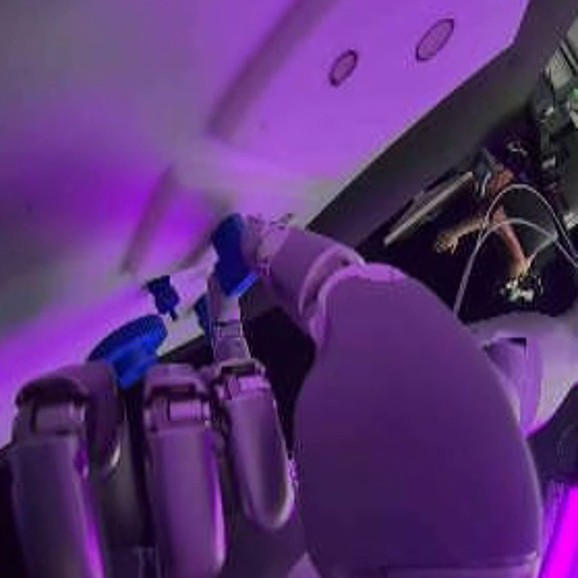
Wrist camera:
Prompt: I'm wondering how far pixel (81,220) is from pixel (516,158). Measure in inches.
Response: 25

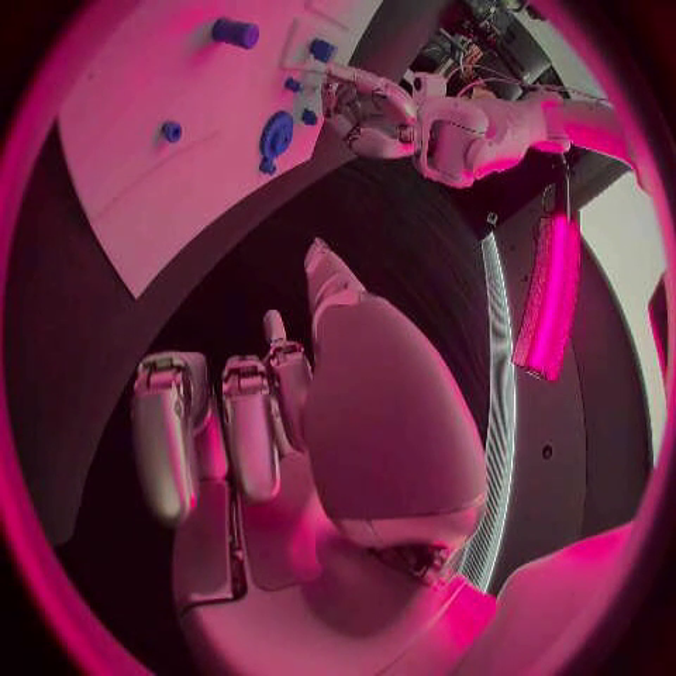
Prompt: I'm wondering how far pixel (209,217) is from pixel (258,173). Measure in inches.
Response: 4

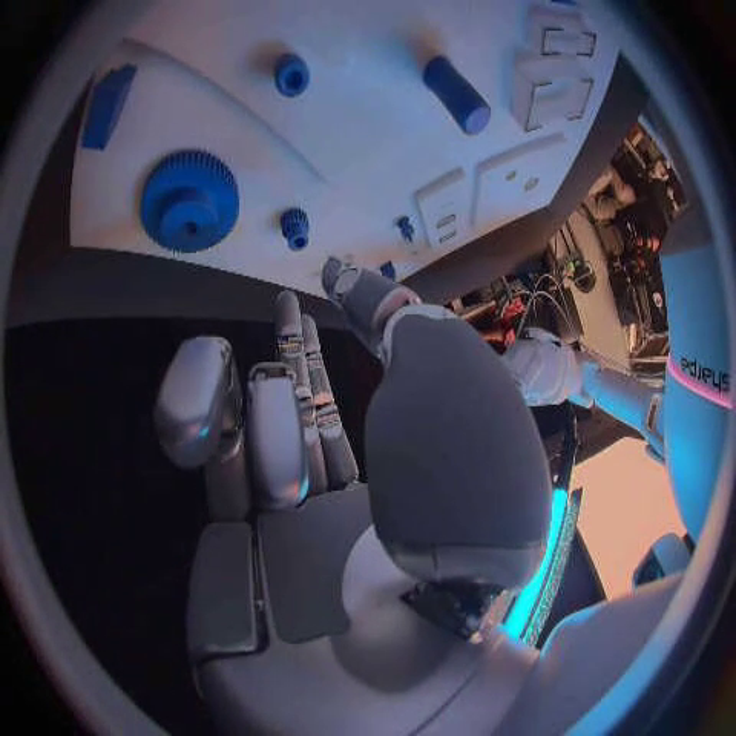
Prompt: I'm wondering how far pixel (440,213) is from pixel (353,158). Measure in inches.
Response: 5

